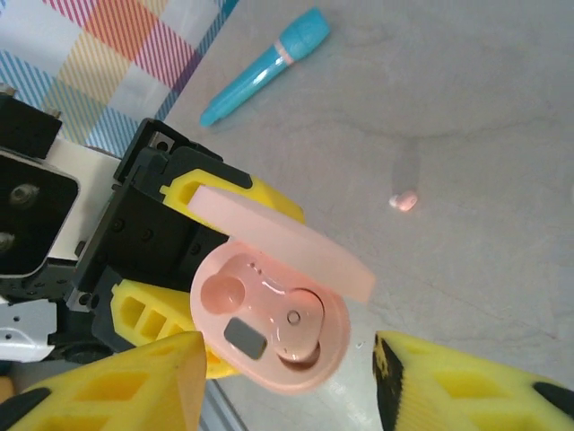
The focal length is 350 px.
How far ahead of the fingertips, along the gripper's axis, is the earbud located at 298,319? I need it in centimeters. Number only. 1.7
